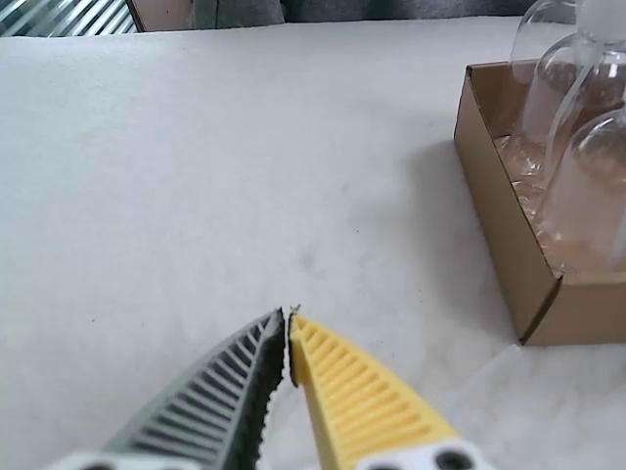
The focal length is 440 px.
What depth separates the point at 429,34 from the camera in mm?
489

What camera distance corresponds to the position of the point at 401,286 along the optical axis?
0.922 ft

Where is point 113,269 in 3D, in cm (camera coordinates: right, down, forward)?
(-13.8, 2.3, 30.5)

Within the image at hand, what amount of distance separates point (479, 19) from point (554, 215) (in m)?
0.332

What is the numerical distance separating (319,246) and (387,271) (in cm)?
5.1

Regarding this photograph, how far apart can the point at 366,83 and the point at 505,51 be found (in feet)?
0.506

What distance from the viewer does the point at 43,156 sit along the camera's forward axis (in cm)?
39.8

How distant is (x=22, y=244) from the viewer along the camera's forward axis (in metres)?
0.328

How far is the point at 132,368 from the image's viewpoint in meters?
0.255

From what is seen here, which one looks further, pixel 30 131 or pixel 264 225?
pixel 30 131

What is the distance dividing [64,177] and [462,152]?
0.330 meters

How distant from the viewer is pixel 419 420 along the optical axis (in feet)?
0.302

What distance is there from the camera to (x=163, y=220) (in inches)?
13.07

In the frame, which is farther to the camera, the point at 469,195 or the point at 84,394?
the point at 469,195

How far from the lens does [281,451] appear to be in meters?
0.224

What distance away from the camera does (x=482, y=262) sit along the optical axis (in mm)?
290

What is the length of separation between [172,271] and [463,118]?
9.61 inches

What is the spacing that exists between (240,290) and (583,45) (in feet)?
0.811

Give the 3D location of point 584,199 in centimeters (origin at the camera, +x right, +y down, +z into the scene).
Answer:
(15.5, -2.1, 25.4)

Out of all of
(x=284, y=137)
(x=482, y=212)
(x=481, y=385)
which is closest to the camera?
(x=481, y=385)

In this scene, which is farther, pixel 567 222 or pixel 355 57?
pixel 355 57

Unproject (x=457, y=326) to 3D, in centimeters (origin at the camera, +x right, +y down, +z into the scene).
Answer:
(8.4, 5.3, 26.0)

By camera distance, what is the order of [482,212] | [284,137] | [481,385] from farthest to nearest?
[284,137] → [482,212] → [481,385]
